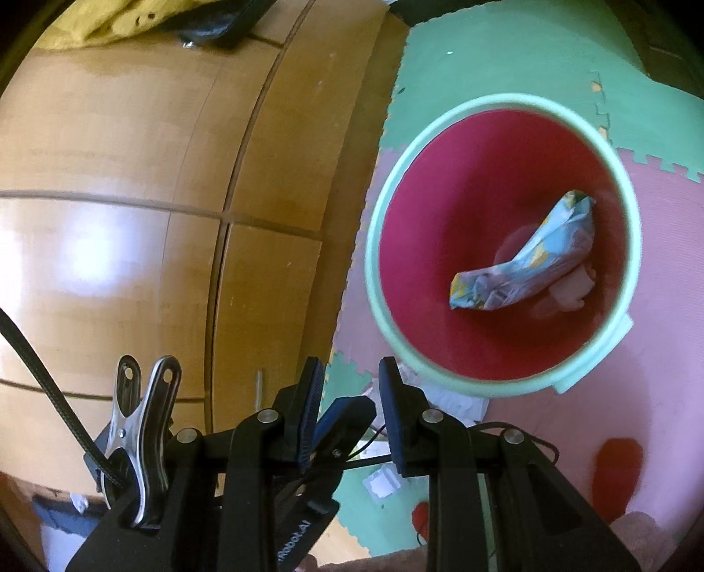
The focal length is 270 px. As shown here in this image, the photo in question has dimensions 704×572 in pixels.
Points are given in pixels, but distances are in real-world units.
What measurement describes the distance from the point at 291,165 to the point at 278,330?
0.345 metres

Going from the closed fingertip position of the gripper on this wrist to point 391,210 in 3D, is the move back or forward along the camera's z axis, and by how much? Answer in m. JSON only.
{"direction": "forward", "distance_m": 0.129}

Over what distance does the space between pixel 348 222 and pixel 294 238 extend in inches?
6.43

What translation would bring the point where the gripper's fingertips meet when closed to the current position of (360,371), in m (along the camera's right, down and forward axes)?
(0.017, 0.144, 0.497)

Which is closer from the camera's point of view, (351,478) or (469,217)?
(469,217)

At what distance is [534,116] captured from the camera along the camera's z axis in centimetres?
13.6

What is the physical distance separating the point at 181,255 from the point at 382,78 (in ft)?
2.176

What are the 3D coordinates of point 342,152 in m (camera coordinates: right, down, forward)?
(-0.023, -0.331, 0.566)

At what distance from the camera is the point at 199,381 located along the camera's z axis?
18.93 inches

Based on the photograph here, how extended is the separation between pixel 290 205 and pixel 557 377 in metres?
0.510

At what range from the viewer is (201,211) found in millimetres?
407

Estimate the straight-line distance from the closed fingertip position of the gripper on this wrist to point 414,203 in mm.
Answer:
204

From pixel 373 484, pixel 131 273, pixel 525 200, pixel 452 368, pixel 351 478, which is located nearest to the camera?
pixel 452 368

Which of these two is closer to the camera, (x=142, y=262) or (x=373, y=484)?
(x=142, y=262)

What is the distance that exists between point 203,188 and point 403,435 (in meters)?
0.482

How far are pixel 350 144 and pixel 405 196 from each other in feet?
1.336

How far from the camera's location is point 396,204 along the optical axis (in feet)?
0.848

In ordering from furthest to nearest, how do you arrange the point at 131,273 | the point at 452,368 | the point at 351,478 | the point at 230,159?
the point at 351,478 > the point at 230,159 > the point at 131,273 > the point at 452,368

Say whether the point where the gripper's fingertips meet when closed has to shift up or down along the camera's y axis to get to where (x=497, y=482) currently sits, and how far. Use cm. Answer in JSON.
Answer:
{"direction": "down", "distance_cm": 1.8}

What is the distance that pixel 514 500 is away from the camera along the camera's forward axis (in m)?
0.044

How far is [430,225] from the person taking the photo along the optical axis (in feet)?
0.966

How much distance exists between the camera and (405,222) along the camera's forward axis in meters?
0.274

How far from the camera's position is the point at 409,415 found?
81 millimetres

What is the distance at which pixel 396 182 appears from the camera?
248 mm

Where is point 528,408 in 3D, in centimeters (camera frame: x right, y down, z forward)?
(26.8, 17.3, 32.2)

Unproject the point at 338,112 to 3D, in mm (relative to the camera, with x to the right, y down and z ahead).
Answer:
(-31, -403, 502)

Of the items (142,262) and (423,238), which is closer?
(423,238)
